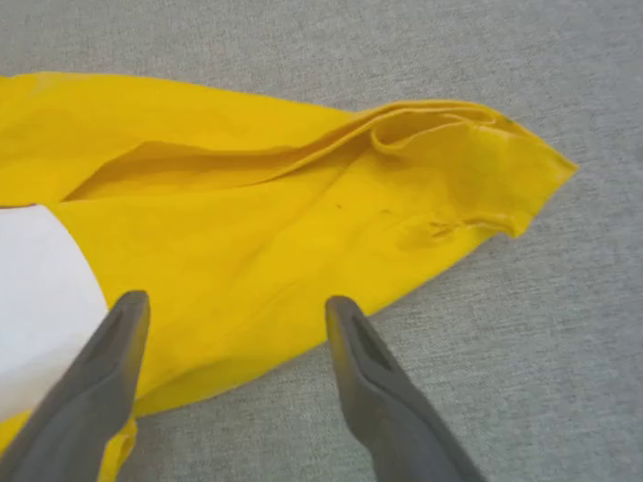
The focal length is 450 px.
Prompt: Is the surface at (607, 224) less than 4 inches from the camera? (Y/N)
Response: N.

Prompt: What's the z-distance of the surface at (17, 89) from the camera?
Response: 6.7 inches.

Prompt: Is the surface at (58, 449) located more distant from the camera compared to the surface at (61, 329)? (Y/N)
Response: N.

